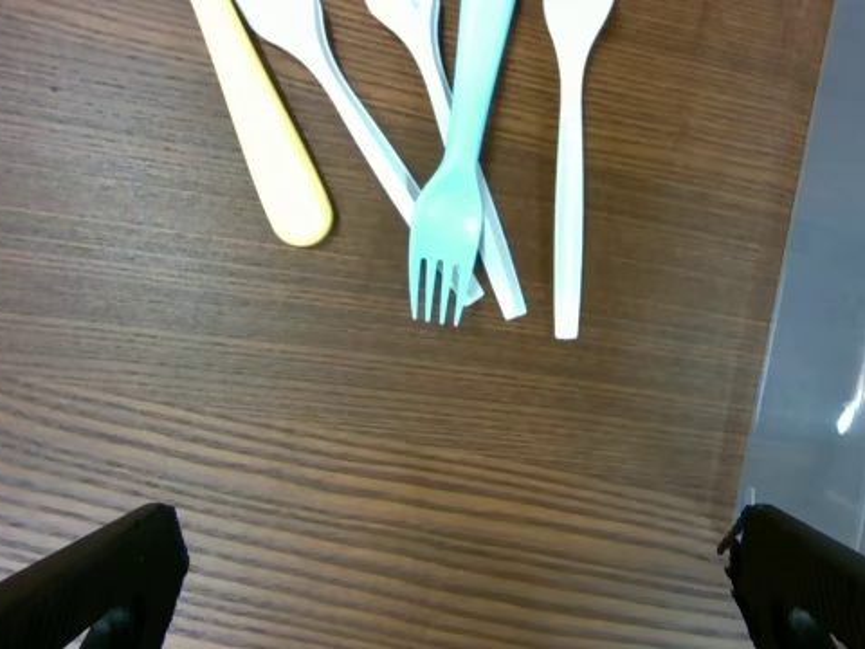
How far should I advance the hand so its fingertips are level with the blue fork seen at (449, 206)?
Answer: Roughly 13.5 centimeters.
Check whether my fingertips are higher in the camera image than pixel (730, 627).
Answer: Yep.
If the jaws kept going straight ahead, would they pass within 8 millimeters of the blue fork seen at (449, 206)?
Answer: nope
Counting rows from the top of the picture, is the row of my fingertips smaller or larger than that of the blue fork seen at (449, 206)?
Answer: Larger.
